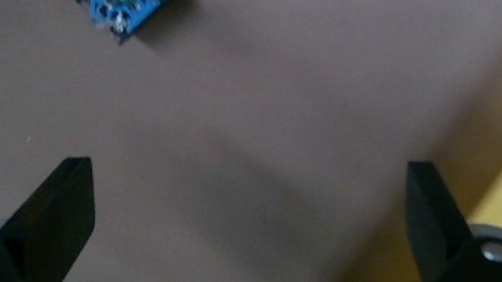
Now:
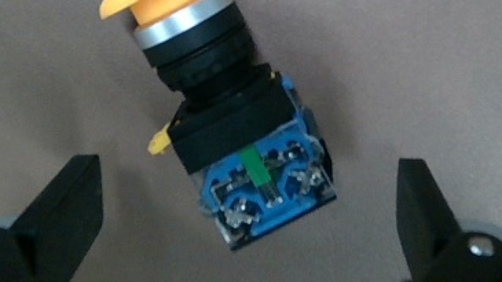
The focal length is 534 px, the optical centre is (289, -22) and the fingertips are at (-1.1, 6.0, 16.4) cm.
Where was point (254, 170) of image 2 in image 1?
out of view
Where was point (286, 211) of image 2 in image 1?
[144, 12]
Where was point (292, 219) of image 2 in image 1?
[149, 16]
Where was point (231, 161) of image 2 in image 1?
out of view
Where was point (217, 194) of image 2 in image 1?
[102, 12]
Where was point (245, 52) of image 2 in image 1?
out of view
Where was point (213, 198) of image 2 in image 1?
[100, 16]
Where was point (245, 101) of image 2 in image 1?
out of view
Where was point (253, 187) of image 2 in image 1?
[121, 2]
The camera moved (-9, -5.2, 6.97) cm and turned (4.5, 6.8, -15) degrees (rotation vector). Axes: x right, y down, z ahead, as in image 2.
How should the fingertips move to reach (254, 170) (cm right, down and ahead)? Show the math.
In image 1: out of view, so can't triangulate
Estimated depth ≈ 14.5 cm
Right of the camera = (x - centre x) · depth / focal length = (254 - 289) · 14.5 / 534 = -1.0 cm
Down from the camera = (y - centre y) · depth / focal length = (170 - (-22)) · 14.5 / 534 = 5.2 cm
From the fingertips = (right, down, depth) - fingertips = (-1.0, 5.2, 14.5) - (-1.1, 6.0, 16.4) = (0.1, -0.8, -1.9) cm
If I closed now, would that point be between the fingertips? yes
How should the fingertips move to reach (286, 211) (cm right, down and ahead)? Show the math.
In image 1: (144, 12)
Lens distortion: small
With the camera's turn undone = (144, 12) rotated by (-4.5, -6.8, 15) degrees = (63, 7)
Disparity in x = 63 - 286 = -223 px
Pixels from centre = 63 - 289 = -226 px
Depth = (focal length · move right - pixels from centre · move ahead) / disparity = (534 · (-9) - (-226) · 6.97) / (-223) = (-4806 - (-1575.22)) / (-223) = -3230.78 / (-223) = 14.5 cm
Right of the camera = (x - centre x) · depth / focal length = (286 - 289) · 14.5 / 534 = -0.1 cm
Down from the camera = (y - centre y) · depth / focal length = (211 - (-22)) · 14.5 / 534 = 6.3 cm
From the fingertips = (right, down, depth) - fingertips = (-0.1, 6.3, 14.5) - (-1.1, 6.0, 16.4) = (1.0, 0.3, -1.9) cm
If I closed now, would that point be between the fingertips? yes
